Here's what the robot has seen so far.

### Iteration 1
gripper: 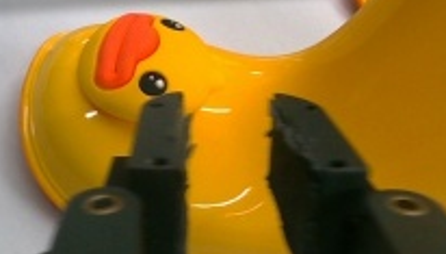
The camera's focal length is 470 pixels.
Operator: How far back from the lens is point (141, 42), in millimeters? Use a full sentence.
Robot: The camera's distance to point (141, 42) comes out to 153 millimeters.
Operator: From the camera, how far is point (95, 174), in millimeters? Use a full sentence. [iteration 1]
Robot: The camera's distance to point (95, 174) comes out to 151 millimeters.

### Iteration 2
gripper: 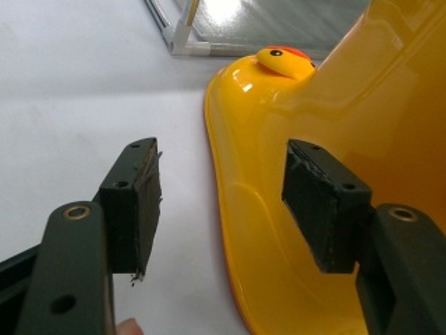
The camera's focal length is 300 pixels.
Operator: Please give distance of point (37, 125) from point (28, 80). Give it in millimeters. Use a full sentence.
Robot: Point (37, 125) and point (28, 80) sit about 37 millimeters from each other.
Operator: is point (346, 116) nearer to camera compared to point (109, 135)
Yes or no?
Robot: Yes.
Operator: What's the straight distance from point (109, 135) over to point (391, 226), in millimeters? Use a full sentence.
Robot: Point (109, 135) and point (391, 226) sit about 153 millimeters from each other.
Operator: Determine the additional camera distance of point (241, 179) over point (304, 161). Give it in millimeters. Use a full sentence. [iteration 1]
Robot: The camera's distance to point (241, 179) is greater than its distance to point (304, 161) by 76 millimeters.

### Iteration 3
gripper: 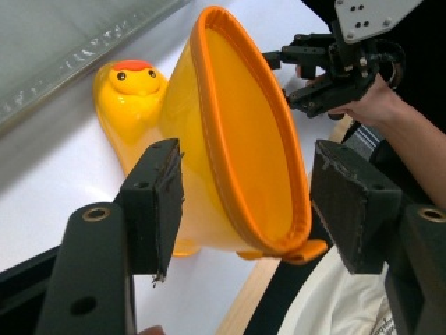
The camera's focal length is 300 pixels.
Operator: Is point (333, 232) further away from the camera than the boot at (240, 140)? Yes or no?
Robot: No.
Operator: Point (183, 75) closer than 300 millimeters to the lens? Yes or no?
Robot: Yes.
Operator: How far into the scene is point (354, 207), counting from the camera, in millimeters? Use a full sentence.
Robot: Seen from the camera, point (354, 207) lies at a depth of 80 millimeters.
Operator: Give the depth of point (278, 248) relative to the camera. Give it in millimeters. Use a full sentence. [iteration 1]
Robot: The depth of point (278, 248) is 176 millimeters.

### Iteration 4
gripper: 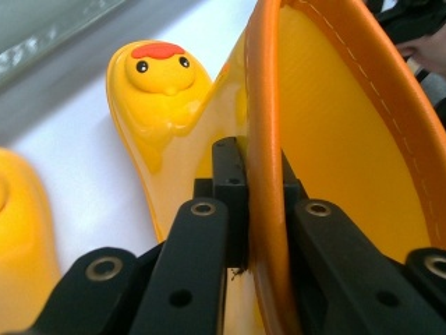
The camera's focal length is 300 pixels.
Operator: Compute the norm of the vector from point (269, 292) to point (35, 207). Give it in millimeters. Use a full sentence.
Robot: The vector from point (269, 292) to point (35, 207) has a length of 212 millimeters.
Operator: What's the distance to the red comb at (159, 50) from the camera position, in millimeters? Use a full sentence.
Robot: The red comb at (159, 50) sits 218 millimeters from the camera.
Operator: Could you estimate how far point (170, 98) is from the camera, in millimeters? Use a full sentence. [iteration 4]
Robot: Point (170, 98) sits 213 millimeters from the camera.
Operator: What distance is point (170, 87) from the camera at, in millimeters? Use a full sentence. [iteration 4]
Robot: From the lens, point (170, 87) is about 214 millimeters away.
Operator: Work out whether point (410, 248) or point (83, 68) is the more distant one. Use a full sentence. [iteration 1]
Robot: Of point (410, 248) and point (83, 68), the more distant from the viewpoint is point (83, 68).
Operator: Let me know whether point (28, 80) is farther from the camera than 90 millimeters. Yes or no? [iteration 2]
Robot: Yes.
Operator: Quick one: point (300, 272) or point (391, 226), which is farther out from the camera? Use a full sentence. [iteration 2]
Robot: Comparing point (391, 226) with point (300, 272), the object at greater depth is point (300, 272).
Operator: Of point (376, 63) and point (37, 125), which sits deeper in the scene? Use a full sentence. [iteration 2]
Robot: Looking at point (376, 63) and point (37, 125), the one further back is point (37, 125).
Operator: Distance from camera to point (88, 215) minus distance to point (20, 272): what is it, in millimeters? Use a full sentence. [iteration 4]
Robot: The extra depth of point (88, 215) over point (20, 272) is 51 millimeters.
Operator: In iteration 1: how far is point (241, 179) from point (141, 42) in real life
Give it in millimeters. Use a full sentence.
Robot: The actual distance between point (141, 42) and point (241, 179) is close to 58 millimeters.
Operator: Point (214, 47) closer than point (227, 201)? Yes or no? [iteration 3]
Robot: No.
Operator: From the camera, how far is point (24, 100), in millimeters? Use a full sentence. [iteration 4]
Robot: Seen from the camera, point (24, 100) lies at a depth of 259 millimeters.
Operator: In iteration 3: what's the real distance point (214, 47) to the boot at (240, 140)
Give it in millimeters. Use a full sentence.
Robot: The 3D distance between point (214, 47) and the boot at (240, 140) comes to 58 millimeters.
